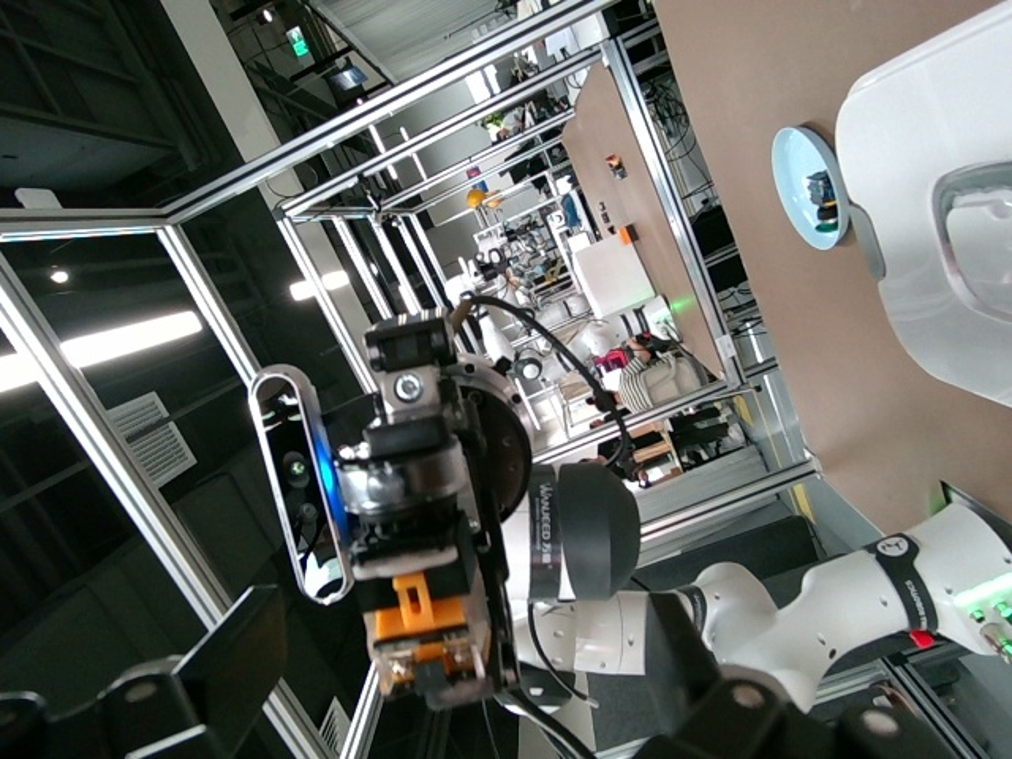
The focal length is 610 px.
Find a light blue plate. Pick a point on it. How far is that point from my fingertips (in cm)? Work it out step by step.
Where the fingertips would meet: pixel (469, 604), depth ≈ 16.4 cm
Light blue plate: pixel (802, 154), depth ≈ 81.8 cm
Forward = object depth - fingertip depth = 81.8 - 16.4 = 65.4 cm
Right of the fingertips ≈ 40.5 cm
Down from the fingertips ≈ -36.7 cm
Straight-line distance = √(forward² + right² + down²) = √(65.4² + 40.5² + (-36.7)²) = 85.2 cm
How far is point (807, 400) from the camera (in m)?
1.32
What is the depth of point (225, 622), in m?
0.13
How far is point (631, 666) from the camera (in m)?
0.79
